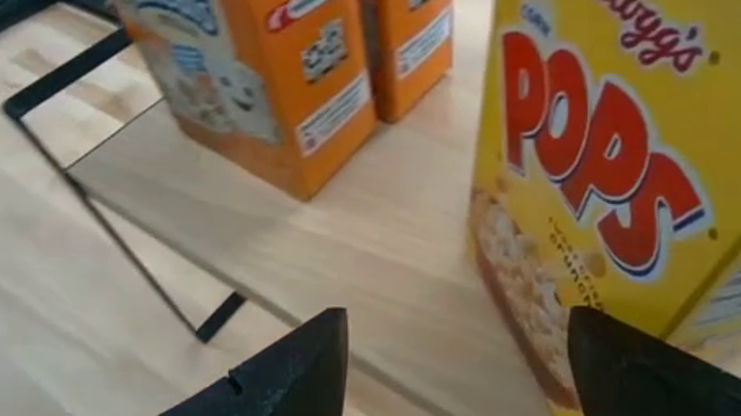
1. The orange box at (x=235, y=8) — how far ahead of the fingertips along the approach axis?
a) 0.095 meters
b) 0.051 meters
b
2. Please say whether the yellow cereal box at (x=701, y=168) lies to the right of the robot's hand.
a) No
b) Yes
b
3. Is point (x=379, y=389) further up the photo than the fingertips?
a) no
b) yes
a
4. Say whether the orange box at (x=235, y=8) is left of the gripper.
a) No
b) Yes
b
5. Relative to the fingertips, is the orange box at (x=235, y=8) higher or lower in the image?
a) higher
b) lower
a
